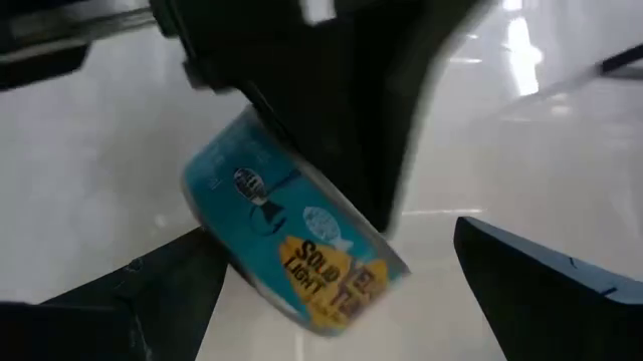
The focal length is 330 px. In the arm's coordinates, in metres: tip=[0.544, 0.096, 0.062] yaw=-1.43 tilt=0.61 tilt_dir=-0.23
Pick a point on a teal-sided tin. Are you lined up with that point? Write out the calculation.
Teal-sided tin: at (315, 259)
Where the gripper would land if it went straight down: (352, 236)
Gap right in the picture ≈ -0.019 m
Gap up in the picture ≈ -0.007 m
Picture right, in the arm's axes = (cos(yaw), sin(yaw)) = (cos(-1.43), sin(-1.43)) = (0.140, -0.990)
Picture up, in the arm's axes = (-sin(yaw), cos(yaw)) = (0.990, 0.140)
Move = gap right × picture right + gap up × picture up = -0.019 × (0.140, -0.990) + (-0.007) × (0.990, 0.140) = (-0.010, 0.018) m
Target = tip + move = (0.544, 0.096) + (-0.010, 0.018) = (0.534, 0.114) m
Distance to move = √((-0.010)² + 0.018²) = 0.021 m
Lined up (within 0.02 m)? 0.021 ≥ 0.02, so no
